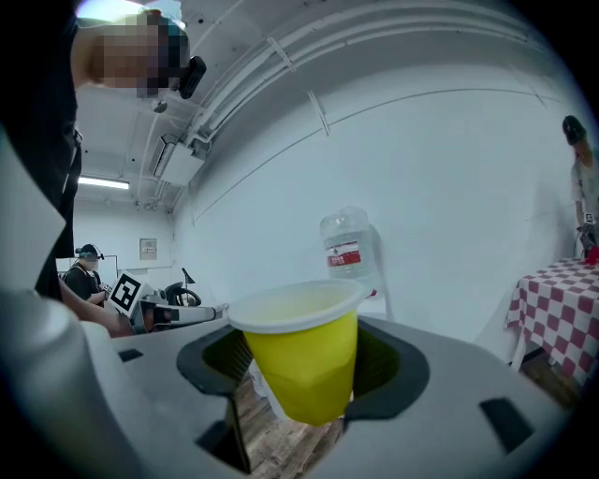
- Of the surface at x=408, y=297 and the surface at x=226, y=167, which is a longer way from the camera? Use a full sentence.
- Of the pair the surface at x=408, y=297 and the surface at x=226, y=167, the one farther out is the surface at x=226, y=167.
- depth from camera for the dispenser at x=351, y=254
Report lengths in millimetres. Use a full sentence.
- The estimated depth of the dispenser at x=351, y=254 from the camera is 611 mm.
- Give me the direct distance from the surface at x=288, y=156 to the dispenser at x=351, y=254. Report lengths in millimetres. Use a full sentence.
- As the crow flies, the surface at x=288, y=156 to the dispenser at x=351, y=254 is 961 mm.
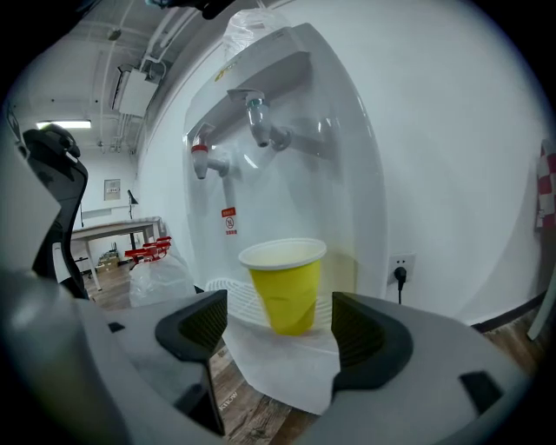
- Of the red tap at x=200, y=153 and the surface at x=165, y=170, which is a longer way from the camera? Use a full sentence.
- Of the pair the red tap at x=200, y=153 and the surface at x=165, y=170, the one farther out is the surface at x=165, y=170.
- depth from camera for the surface at x=365, y=147
Report lengths in millimetres. Use a full sentence.
- The estimated depth of the surface at x=365, y=147 from the camera is 77 mm.
- Give me the direct distance from the surface at x=365, y=147 to the red tap at x=200, y=153. Report lengths in millimetres. Use a full sentence.
- As the crow flies, the surface at x=365, y=147 to the red tap at x=200, y=153 is 189 mm.
